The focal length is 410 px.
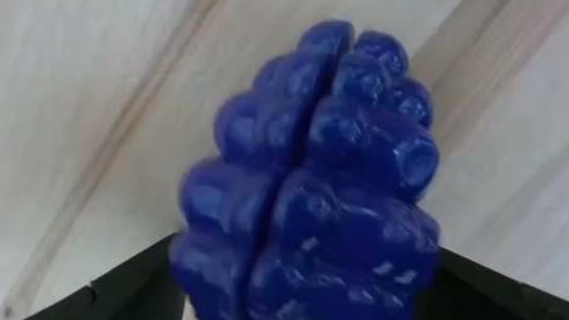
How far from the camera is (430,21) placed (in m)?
0.093

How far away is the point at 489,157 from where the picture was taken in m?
0.106

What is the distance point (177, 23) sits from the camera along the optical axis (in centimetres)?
8.7

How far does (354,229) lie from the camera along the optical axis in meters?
0.069

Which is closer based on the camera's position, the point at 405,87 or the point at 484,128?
the point at 405,87

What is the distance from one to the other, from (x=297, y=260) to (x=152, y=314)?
0.032 meters

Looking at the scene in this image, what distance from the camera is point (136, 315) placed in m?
0.069

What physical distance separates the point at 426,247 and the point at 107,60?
76mm

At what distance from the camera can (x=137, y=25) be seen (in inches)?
3.42

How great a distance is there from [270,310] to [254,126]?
0.034m

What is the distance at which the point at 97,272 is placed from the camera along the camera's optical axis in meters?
0.106

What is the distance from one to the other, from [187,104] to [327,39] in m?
0.035

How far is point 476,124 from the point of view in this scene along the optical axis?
10.3 centimetres

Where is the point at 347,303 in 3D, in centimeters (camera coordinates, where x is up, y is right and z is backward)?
(-2.4, 1.1, -6.9)

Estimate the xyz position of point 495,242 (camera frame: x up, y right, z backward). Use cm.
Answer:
(-2.3, 5.8, -11.5)

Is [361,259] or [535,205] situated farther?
[535,205]

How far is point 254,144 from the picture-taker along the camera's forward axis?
7.6 cm

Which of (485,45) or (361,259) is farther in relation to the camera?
(485,45)

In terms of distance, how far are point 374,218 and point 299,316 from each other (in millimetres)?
21

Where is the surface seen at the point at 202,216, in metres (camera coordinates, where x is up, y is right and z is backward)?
(-0.011, -0.016, -0.076)
